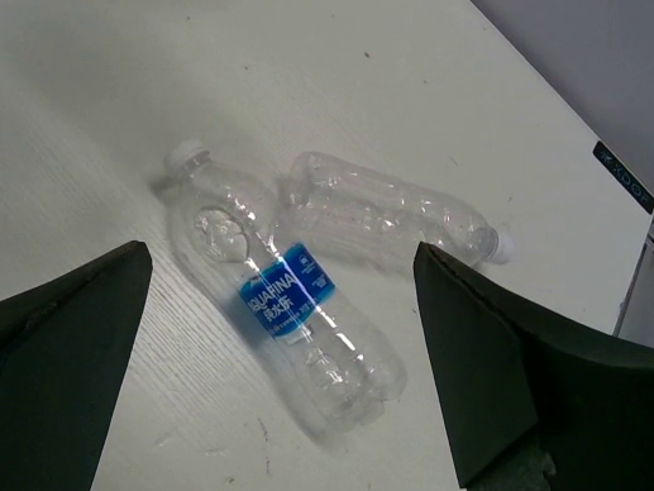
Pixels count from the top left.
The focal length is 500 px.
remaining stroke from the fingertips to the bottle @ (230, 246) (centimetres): 13.0
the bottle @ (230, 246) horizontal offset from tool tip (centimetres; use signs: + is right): -4.9
